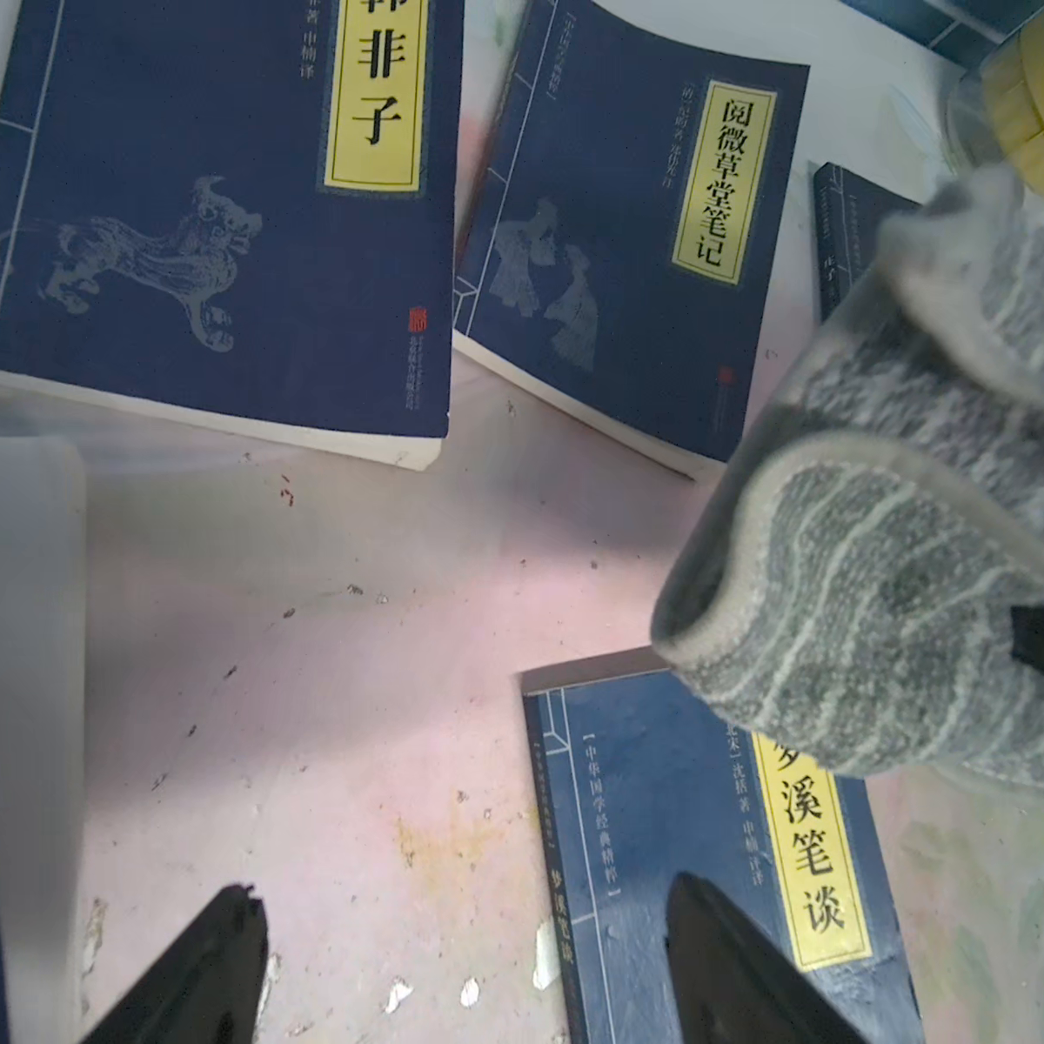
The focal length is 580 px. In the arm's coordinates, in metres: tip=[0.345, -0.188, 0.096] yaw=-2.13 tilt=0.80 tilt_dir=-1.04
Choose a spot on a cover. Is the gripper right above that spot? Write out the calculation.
Cover: at (632, 190)
Where the gripper would land: (340, 807)
Offset right in the picture ≈ 0.109 m
Offset up in the picture ≈ 0.222 m
Picture right, in the arm's axes = (cos(yaw), sin(yaw)) = (cos(-2.13), sin(-2.13)) = (-0.531, -0.848)
Picture up, in the arm's axes = (-sin(yaw), cos(yaw)) = (0.848, -0.531)
Move = offset right × picture right + offset up × picture up = 0.109 × (-0.531, -0.848) + 0.222 × (0.848, -0.531) = (0.130, -0.210) m
Target = tip + move = (0.345, -0.188) + (0.130, -0.210) = (0.475, -0.398) m
Length of the move = √(0.130² + (-0.210)²) = 0.247 m
Lined up (within 0.02 m)? 0.247 ≥ 0.02, so no
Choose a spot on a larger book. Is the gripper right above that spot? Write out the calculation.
Larger book: at (209, 266)
Where the gripper would land: (340, 807)
Offset right in the picture ≈ -0.048 m
Offset up in the picture ≈ 0.142 m
Picture right, in the arm's axes = (cos(yaw), sin(yaw)) = (cos(-2.13), sin(-2.13)) = (-0.531, -0.848)
Picture up, in the arm's axes = (-sin(yaw), cos(yaw)) = (0.848, -0.531)
Move = offset right × picture right + offset up × picture up = -0.048 × (-0.531, -0.848) + 0.142 × (0.848, -0.531) = (0.146, -0.035) m
Target = tip + move = (0.345, -0.188) + (0.146, -0.035) = (0.491, -0.223) m
Length of the move = √(0.146² + (-0.035)²) = 0.150 m
Lined up (within 0.02 m)? 0.150 ≥ 0.02, so no
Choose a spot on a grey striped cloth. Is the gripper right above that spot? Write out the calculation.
Grey striped cloth: at (1038, 425)
Where the gripper would land: (340, 807)
Offset right in the picture ≈ 0.069 m
Offset up in the picture ≈ 0.065 m
Picture right, in the arm's axes = (cos(yaw), sin(yaw)) = (cos(-2.13), sin(-2.13)) = (-0.531, -0.848)
Picture up, in the arm's axes = (-sin(yaw), cos(yaw)) = (0.848, -0.531)
Move = offset right × picture right + offset up × picture up = 0.069 × (-0.531, -0.848) + 0.065 × (0.848, -0.531) = (0.018, -0.093) m
Target = tip + move = (0.345, -0.188) + (0.018, -0.093) = (0.363, -0.281) m
Length of the move = √(0.018² + (-0.093)²) = 0.095 m
Lined up (within 0.02 m)? 0.095 ≥ 0.02, so no
